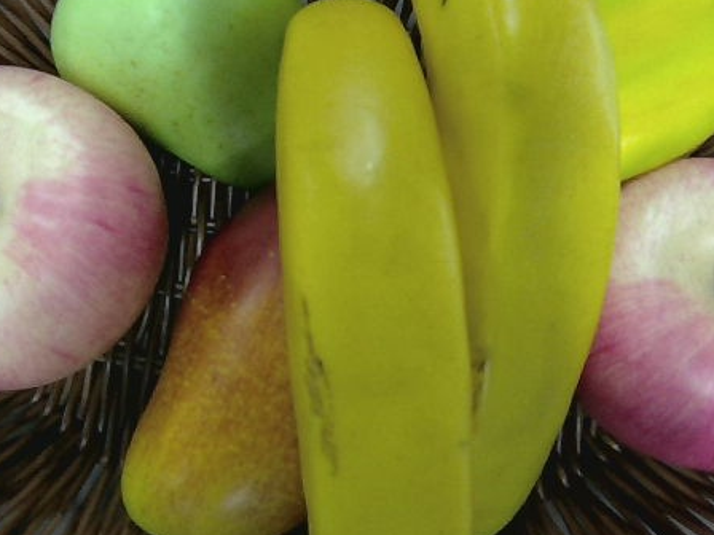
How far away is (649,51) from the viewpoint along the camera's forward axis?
200mm

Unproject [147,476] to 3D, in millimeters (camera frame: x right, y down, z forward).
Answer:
(-54, 54, 187)

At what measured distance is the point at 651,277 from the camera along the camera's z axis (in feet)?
0.601

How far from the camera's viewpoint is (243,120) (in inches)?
7.95

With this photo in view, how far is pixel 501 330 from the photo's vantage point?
16.5 cm

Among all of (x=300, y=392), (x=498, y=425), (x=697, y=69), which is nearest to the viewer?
(x=300, y=392)

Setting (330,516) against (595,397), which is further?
(595,397)

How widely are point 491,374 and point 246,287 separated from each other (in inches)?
2.51

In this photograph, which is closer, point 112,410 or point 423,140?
point 423,140

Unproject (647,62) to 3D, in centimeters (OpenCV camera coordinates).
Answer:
(7.7, -5.5, 19.9)

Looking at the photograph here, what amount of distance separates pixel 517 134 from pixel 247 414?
0.299 feet

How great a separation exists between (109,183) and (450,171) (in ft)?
0.267

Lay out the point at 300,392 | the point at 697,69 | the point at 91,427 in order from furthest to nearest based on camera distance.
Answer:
1. the point at 91,427
2. the point at 697,69
3. the point at 300,392

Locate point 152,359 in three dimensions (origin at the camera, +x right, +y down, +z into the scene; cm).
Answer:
(-6.7, 3.0, 23.7)

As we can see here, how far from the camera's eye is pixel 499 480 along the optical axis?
0.181m

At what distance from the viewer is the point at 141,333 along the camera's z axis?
238mm

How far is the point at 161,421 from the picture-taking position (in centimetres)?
18.8

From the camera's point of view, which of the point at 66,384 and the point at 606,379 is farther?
the point at 66,384

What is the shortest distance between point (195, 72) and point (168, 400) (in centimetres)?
8.6

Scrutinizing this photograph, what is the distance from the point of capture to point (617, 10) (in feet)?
0.665

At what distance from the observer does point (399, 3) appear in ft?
0.832

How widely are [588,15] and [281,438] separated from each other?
0.120 metres

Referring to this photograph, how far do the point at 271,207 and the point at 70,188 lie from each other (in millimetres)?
54
